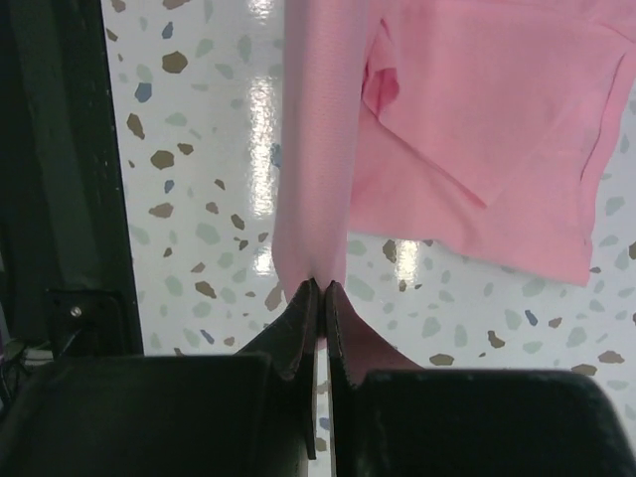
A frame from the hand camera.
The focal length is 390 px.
Looking at point (x=172, y=239) and point (x=125, y=29), what sits nearer the lens is point (x=125, y=29).
A straight line from point (x=172, y=239) to point (x=513, y=246) would be 0.271 meters long.
Relative to the camera, point (x=513, y=246) sits at a depth of 0.299 meters.
